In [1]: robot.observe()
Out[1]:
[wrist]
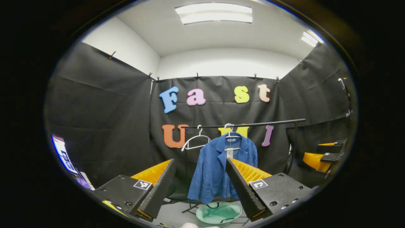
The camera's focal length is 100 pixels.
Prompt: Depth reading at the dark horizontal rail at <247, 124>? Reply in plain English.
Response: Relative to the camera, the dark horizontal rail at <247, 124> sits at a depth of 53.4 centimeters.

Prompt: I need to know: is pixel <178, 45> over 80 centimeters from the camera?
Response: Yes

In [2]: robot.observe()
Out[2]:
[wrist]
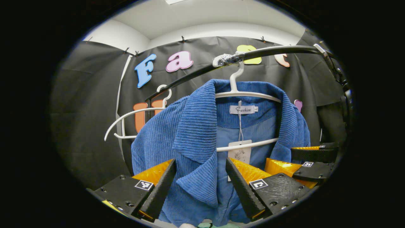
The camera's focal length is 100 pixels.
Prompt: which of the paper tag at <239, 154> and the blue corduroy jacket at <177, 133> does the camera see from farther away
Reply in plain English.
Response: Between the paper tag at <239, 154> and the blue corduroy jacket at <177, 133>, the greater distance from the camera belongs to the paper tag.

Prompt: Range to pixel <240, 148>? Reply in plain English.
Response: In this image, the depth of pixel <240, 148> is roughly 14.3 centimeters.

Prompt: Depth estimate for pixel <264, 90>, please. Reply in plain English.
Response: The camera is separated from pixel <264, 90> by 14.1 centimeters.

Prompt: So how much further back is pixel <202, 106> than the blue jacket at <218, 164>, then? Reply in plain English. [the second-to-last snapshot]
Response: The additional distance from the camera to pixel <202, 106>, beyond the blue jacket at <218, 164>, is 54.4 centimeters.

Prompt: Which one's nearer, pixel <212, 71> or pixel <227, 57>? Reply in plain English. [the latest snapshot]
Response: Out of pixel <212, 71> and pixel <227, 57>, closest to the camera is pixel <227, 57>.

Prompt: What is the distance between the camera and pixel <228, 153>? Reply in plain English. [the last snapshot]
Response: From the look of it, pixel <228, 153> is 14.5 centimeters from the camera.

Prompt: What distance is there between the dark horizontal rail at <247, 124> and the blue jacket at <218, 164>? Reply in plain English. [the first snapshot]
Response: A straight line from the dark horizontal rail at <247, 124> to the blue jacket at <218, 164> would be 31.8 centimeters long.

